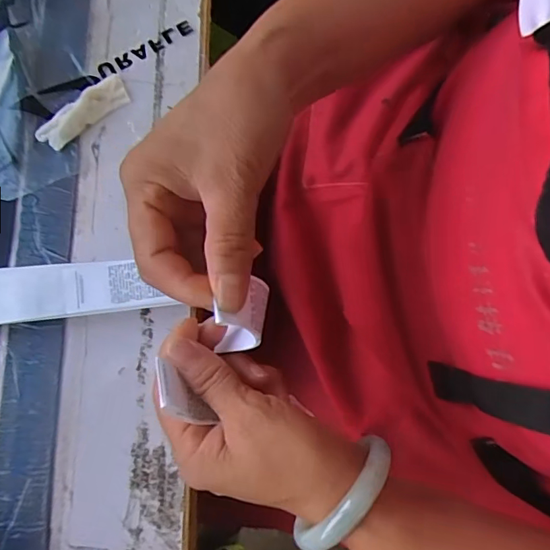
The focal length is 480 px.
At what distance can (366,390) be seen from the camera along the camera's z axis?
363mm

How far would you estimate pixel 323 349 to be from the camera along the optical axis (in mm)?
373

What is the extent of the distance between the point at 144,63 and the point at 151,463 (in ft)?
0.985

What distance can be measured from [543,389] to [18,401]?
1.062ft

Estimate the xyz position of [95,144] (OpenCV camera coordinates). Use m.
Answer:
(-0.137, -0.100, 0.364)

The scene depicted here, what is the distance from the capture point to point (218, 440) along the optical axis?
0.799 ft

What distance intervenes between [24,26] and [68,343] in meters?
0.254

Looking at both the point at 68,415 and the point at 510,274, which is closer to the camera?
the point at 510,274

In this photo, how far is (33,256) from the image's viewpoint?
34.5cm

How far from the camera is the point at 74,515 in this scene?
1.029ft

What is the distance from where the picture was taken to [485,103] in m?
0.260

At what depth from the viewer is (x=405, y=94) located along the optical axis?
1.222 ft

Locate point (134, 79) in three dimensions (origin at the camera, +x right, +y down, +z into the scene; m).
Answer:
(-0.110, -0.154, 0.375)

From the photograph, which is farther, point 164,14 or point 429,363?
point 164,14

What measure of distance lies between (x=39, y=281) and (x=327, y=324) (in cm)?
21.0

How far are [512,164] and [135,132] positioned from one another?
0.266m

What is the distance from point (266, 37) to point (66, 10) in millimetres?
249

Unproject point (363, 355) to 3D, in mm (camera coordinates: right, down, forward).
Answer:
(67, 61, 364)

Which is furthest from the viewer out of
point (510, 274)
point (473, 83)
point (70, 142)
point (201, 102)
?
point (70, 142)

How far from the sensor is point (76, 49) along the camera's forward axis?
1.241ft

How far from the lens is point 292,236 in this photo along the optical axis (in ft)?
1.281

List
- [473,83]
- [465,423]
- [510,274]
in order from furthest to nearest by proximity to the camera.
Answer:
[465,423]
[473,83]
[510,274]

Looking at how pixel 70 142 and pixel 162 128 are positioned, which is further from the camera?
pixel 70 142
